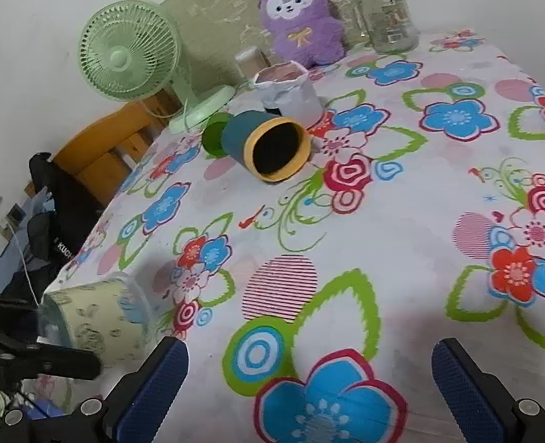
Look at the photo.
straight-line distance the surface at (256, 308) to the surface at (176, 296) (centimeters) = 9.2
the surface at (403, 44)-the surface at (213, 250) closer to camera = surface at (213, 250)
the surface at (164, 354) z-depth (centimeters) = 9.5
